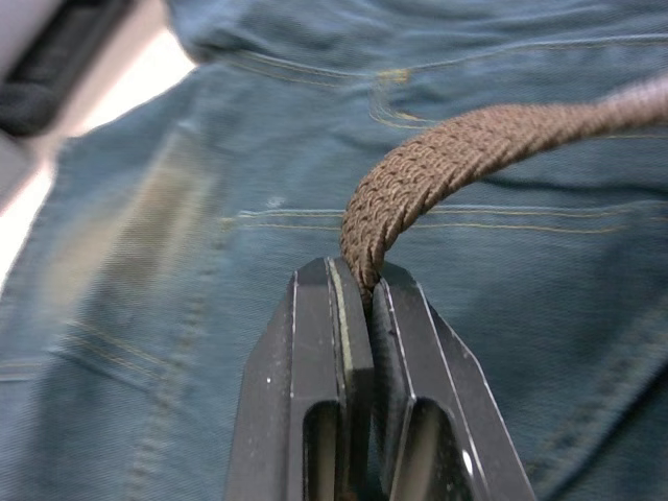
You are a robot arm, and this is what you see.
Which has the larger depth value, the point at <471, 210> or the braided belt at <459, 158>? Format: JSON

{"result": "point at <471, 210>"}

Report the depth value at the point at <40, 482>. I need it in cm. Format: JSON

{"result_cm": 19.8}

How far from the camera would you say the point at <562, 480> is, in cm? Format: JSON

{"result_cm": 10.9}

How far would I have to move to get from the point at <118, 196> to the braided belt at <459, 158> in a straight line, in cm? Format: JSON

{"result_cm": 29.2}

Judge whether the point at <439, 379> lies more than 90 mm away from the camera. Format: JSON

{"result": false}

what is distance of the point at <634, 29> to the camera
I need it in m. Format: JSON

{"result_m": 0.155}

